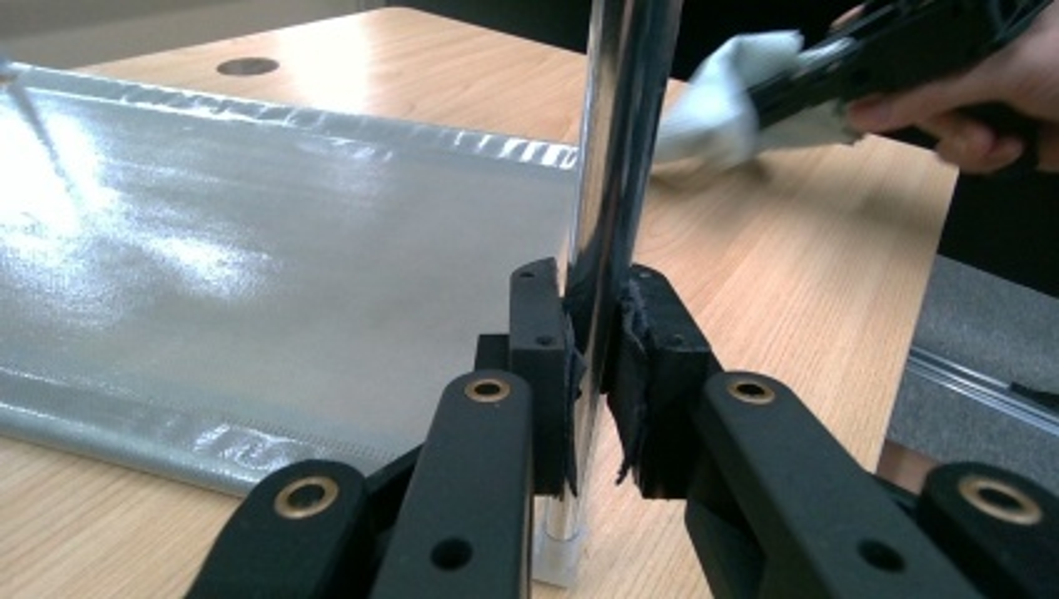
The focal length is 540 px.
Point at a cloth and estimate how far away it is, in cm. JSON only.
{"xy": [708, 131], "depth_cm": 32.0}
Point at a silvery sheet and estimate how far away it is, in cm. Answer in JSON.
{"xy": [263, 253], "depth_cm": 26.0}
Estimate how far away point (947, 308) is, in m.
1.36
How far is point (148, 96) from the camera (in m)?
0.40
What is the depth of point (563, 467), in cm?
8.3
